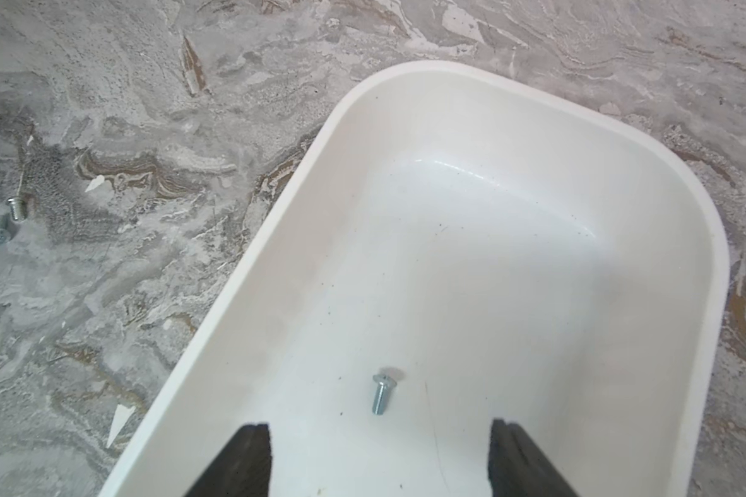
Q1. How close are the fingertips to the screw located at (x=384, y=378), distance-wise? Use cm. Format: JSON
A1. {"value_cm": 11.6}

